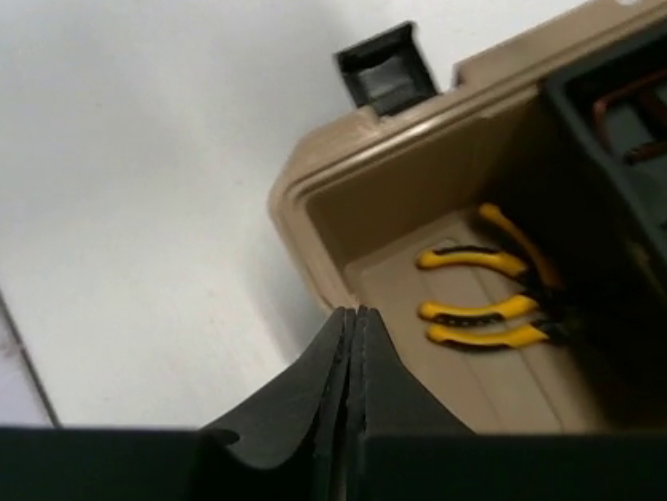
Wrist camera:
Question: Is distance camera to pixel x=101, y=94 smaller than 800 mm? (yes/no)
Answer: yes

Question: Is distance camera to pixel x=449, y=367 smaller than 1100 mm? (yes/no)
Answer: yes

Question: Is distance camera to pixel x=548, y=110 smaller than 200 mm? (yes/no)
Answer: no

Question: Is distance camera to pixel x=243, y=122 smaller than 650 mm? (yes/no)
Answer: yes

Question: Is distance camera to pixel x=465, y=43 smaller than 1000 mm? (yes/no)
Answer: yes

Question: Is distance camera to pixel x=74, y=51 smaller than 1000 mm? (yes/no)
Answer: yes

